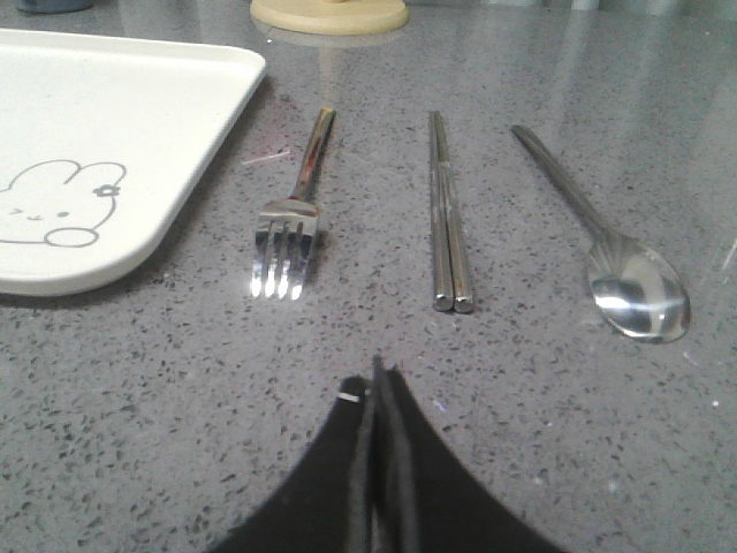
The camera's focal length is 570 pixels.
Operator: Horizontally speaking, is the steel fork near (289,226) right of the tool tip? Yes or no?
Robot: no
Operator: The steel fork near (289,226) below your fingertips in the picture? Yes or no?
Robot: no
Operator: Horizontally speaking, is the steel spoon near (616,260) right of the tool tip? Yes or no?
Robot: yes
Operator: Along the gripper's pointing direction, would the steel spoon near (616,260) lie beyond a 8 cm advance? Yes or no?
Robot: yes
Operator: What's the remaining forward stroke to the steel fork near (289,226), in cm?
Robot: 11.5
